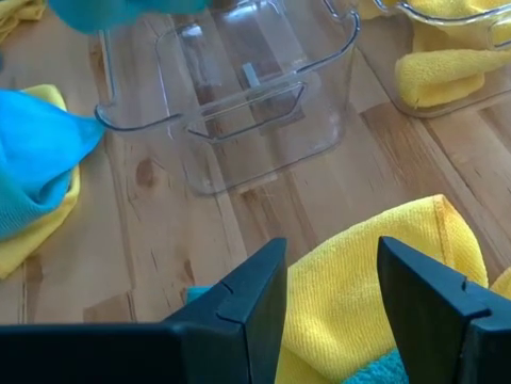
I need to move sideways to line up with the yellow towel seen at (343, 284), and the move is 13 millimetres to the right.
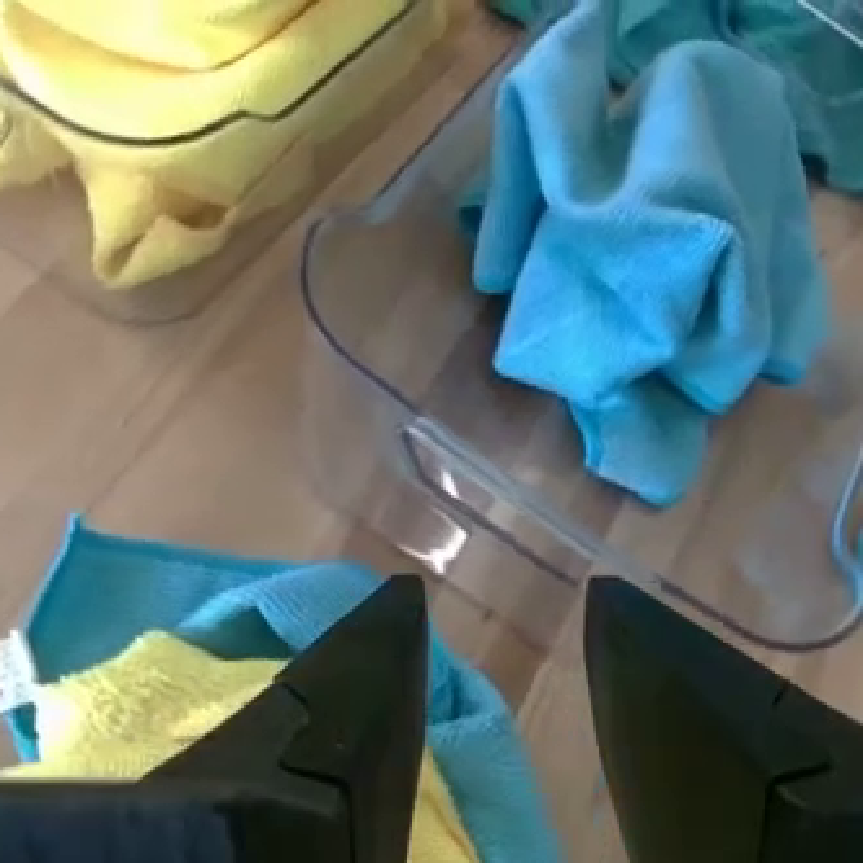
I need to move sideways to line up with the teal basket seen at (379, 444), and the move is 32 millimetres to the left.
